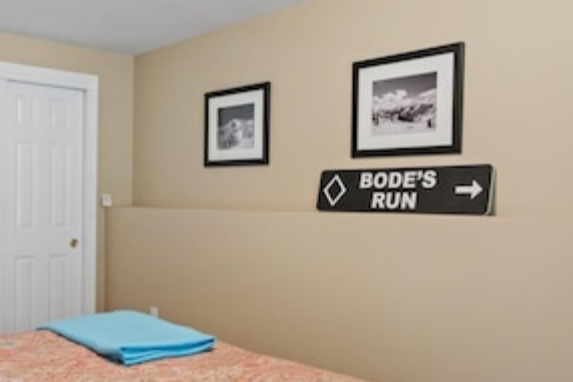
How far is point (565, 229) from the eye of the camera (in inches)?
90.4

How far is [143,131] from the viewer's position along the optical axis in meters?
4.50

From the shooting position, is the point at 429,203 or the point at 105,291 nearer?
the point at 429,203

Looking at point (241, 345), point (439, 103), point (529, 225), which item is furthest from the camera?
point (241, 345)

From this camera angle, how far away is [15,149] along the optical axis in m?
3.96

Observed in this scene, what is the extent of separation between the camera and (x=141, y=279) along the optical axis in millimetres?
4080

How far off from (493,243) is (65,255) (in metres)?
2.93

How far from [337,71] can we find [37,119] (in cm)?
212

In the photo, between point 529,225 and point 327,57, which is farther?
point 327,57

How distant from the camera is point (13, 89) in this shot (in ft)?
13.0

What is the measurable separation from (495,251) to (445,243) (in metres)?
0.21

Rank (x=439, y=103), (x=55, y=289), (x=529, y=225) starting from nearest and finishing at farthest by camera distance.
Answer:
(x=529, y=225)
(x=439, y=103)
(x=55, y=289)

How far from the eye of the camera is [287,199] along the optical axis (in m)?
3.47

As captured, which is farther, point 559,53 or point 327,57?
point 327,57

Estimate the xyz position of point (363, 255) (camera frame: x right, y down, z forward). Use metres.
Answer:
(0.34, 0.30, 2.88)

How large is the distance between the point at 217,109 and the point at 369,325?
5.72ft

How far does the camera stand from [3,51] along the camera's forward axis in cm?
388

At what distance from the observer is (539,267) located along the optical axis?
7.71ft

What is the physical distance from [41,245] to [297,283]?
196cm

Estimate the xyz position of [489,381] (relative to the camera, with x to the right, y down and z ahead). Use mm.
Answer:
(776, 740, 2475)

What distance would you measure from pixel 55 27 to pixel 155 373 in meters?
2.69

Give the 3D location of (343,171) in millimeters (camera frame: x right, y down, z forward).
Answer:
(277, -97, 3188)

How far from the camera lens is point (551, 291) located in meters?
2.32
